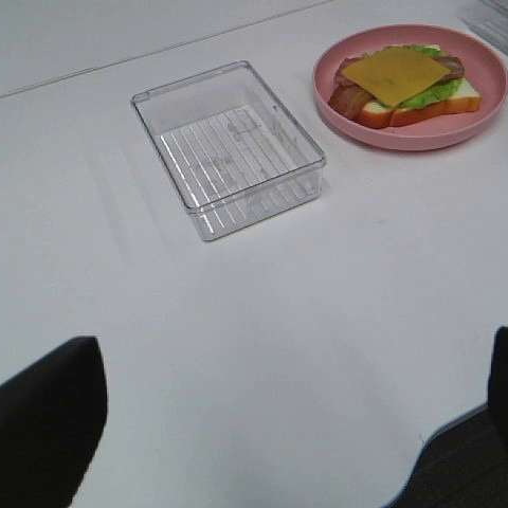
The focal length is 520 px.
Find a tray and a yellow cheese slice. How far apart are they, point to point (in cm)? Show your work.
Tray: at (240, 161), depth ≈ 53.9 cm
Yellow cheese slice: at (396, 73), depth ≈ 56.5 cm
Difference in the image plane ≈ 19.2 cm
Depth difference = 56.5 − 53.9 = 2.6 cm
Straight-line distance = √(difference in the image plane² + depth difference²) = √(19.2² + 2.6²) = 19.4 cm
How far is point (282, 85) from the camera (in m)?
0.62
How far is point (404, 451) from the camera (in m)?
0.34
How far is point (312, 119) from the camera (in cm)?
57.8
